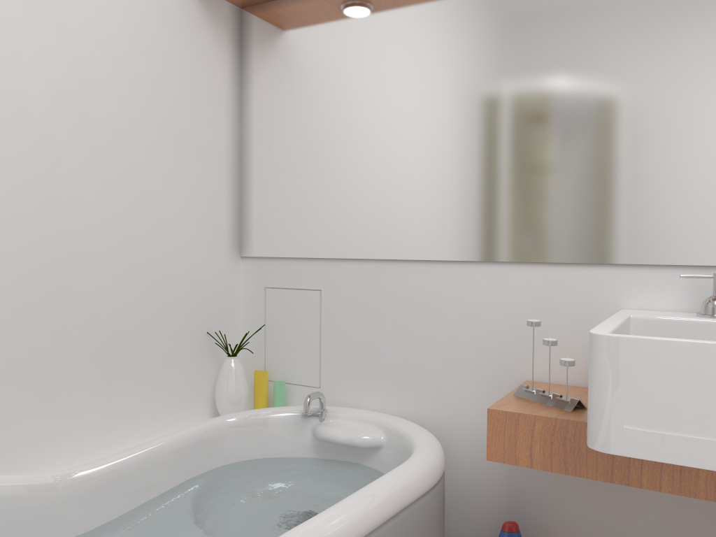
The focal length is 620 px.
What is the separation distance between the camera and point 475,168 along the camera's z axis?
1800 millimetres

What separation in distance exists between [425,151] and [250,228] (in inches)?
28.0

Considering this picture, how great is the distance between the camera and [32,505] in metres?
1.31

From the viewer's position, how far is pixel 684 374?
107 centimetres

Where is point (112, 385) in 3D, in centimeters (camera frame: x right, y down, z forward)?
(-70, 33, 177)

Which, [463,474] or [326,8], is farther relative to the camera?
[326,8]

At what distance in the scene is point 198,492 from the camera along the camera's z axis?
1613mm

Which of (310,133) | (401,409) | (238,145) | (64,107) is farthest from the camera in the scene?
(238,145)

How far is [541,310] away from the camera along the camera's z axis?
68.0 inches

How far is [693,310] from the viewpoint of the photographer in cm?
154

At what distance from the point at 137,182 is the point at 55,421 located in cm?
70

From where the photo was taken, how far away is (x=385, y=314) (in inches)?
77.4

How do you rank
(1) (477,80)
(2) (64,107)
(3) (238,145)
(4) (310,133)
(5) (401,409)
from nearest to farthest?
(2) (64,107)
(1) (477,80)
(5) (401,409)
(4) (310,133)
(3) (238,145)

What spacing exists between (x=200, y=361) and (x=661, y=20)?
5.49 ft

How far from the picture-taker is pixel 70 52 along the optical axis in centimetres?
163

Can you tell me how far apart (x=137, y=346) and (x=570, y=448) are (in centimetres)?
123

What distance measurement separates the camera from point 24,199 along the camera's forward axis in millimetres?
1529

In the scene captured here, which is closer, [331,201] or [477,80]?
[477,80]

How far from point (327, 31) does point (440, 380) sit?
1.18 meters

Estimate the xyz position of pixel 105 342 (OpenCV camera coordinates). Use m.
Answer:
(-0.71, 0.21, 1.74)

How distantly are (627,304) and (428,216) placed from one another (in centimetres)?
61

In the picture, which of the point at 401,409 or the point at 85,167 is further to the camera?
the point at 401,409

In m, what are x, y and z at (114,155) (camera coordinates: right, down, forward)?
(-0.69, -0.32, 1.76)
